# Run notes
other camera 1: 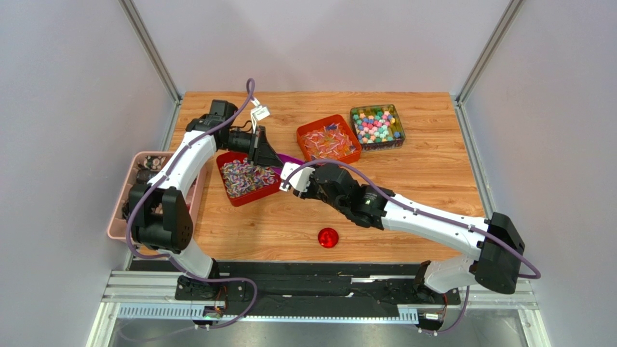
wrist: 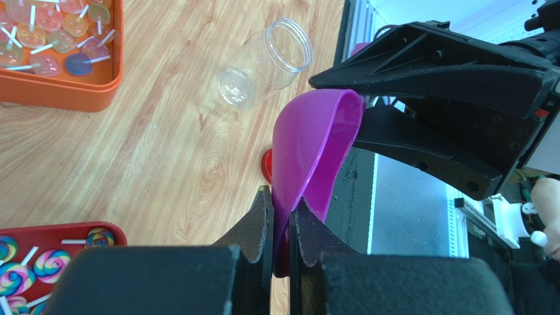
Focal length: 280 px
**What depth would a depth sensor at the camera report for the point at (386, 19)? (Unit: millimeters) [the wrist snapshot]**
It's roughly 809 millimetres from the lens.

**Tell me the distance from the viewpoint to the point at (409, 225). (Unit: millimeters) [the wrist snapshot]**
Maybe 631 millimetres.

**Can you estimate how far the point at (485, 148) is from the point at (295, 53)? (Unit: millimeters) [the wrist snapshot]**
Close to 239 millimetres.

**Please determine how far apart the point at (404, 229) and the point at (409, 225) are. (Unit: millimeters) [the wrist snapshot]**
Roughly 25 millimetres in a straight line.

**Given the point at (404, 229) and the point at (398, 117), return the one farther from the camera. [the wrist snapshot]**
The point at (404, 229) lies farther out.

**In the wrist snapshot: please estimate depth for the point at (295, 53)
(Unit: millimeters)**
About 347 millimetres from the camera.

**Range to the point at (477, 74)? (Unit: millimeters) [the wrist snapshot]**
144 millimetres, roughly.

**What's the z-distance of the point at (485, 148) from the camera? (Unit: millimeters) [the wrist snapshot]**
I'd say 175 millimetres.

